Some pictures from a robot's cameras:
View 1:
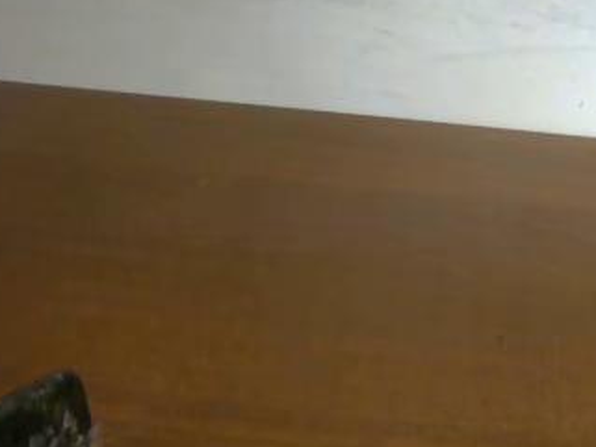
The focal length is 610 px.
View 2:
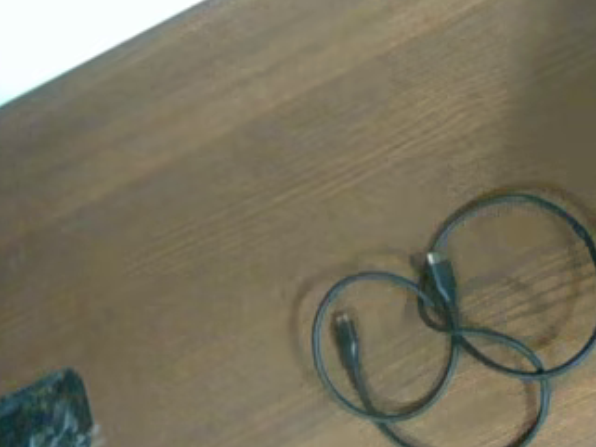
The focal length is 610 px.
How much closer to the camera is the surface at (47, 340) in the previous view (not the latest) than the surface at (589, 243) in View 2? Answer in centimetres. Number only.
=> 8.8
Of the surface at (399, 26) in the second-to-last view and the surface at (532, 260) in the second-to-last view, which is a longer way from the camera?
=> surface at (399, 26) in the second-to-last view
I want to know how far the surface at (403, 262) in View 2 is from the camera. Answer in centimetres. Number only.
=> 50.0
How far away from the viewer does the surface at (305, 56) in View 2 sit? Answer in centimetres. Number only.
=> 57.5
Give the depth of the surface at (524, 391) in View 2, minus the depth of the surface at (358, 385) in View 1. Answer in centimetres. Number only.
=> 12.1
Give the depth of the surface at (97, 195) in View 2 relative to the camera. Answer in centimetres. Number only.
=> 61.1
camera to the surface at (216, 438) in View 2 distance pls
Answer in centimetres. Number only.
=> 51.7
